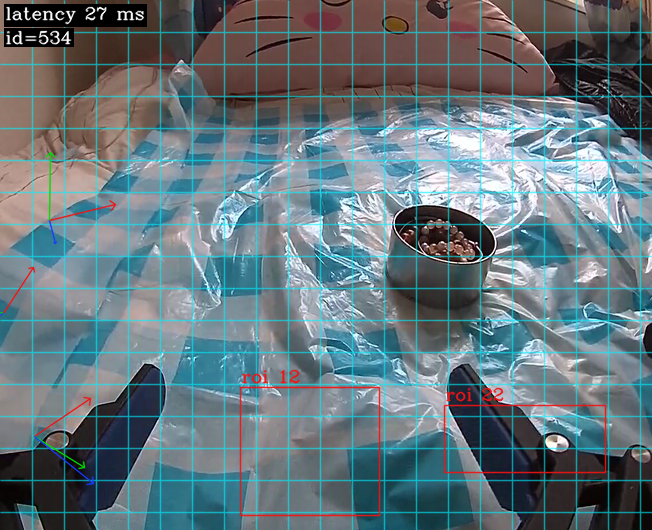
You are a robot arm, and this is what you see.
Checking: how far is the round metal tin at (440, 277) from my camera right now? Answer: 0.275 m
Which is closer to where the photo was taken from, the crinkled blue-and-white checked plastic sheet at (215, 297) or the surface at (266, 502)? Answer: the surface at (266, 502)
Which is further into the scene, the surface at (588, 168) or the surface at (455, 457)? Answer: the surface at (588, 168)
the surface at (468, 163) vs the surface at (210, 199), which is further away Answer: the surface at (468, 163)
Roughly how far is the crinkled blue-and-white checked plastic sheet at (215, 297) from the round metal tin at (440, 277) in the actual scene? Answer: 0.190 m
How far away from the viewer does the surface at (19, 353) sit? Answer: 0.169 m
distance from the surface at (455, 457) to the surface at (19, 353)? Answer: 0.284 m
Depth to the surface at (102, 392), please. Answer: 0.175 m
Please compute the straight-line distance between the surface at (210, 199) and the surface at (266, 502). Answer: 0.362 m
